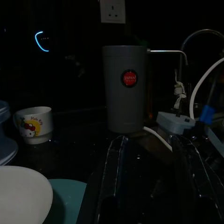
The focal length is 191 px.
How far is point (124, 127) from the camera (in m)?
0.551
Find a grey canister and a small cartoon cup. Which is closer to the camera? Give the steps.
Grey canister: pixel (124, 94), depth ~ 52.4 cm
Small cartoon cup: pixel (32, 125), depth ~ 46.8 cm
Compare the depths: 46.8 < 52.4
Answer: small cartoon cup
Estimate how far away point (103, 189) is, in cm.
6.7
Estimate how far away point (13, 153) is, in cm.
41.5
